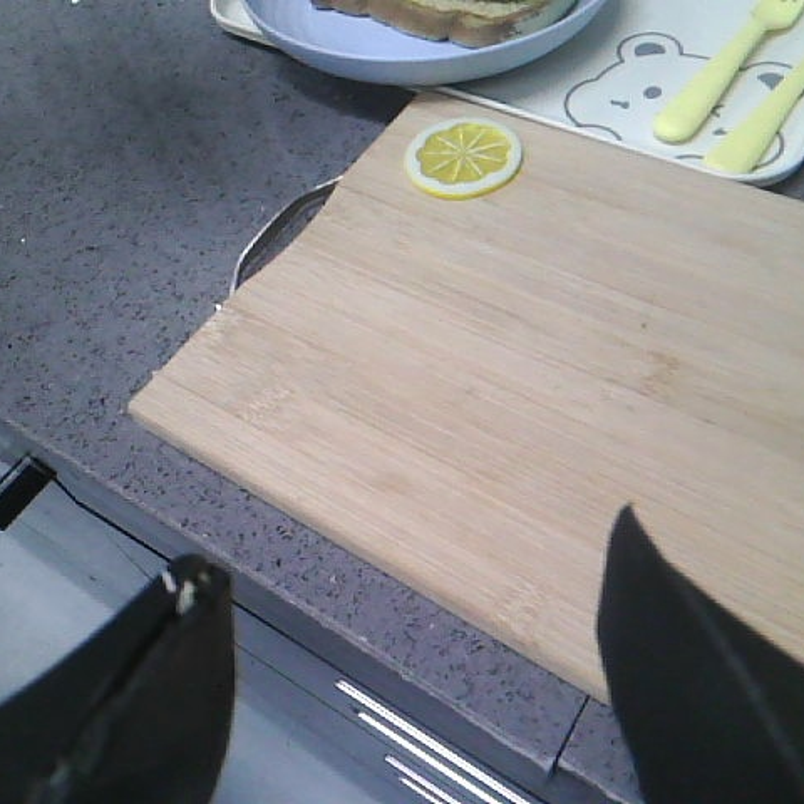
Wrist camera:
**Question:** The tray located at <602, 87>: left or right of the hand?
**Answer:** I'd say right.

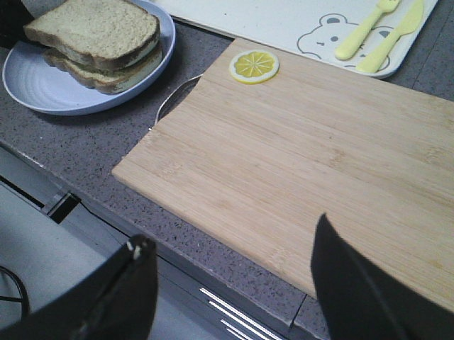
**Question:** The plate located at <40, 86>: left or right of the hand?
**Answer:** I'd say left.

